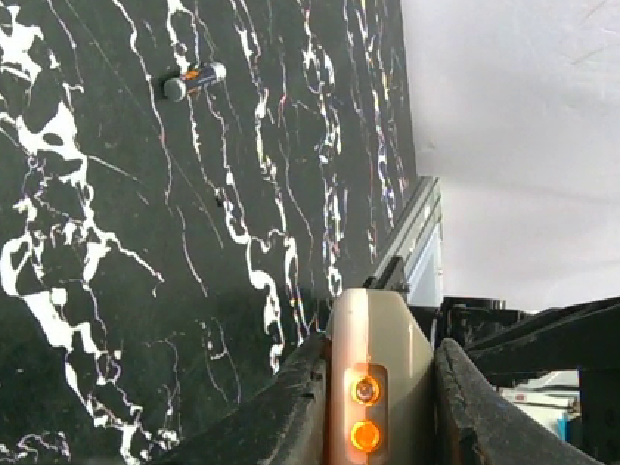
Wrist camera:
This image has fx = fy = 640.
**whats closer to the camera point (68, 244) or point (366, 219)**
point (68, 244)

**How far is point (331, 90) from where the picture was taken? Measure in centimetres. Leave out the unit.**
50

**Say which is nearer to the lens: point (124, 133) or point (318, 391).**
point (318, 391)

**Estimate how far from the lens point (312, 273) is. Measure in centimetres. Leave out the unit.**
48

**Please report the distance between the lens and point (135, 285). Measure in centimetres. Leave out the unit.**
30

